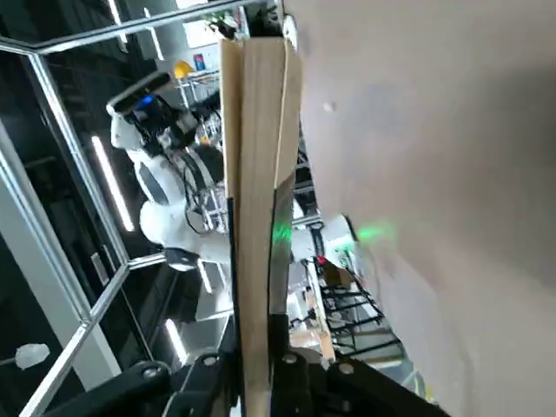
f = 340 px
### Of point (321,237) and point (228,120), which is a longer way from the camera?
Point (321,237).

### I need to know: is point (366,132) nearer the camera than point (41,68) is? Answer yes or no.
Yes.

### Verify: point (360,213) has smaller depth from the camera than point (384,219). Answer yes or no.
No.

### Under 100 centimetres from the camera, point (409,45)? Answer yes or no.
Yes.

### I want to know how far point (366,132) is from point (41,68). Give it in cm. Spell it out.
One hundred fifty-five centimetres.

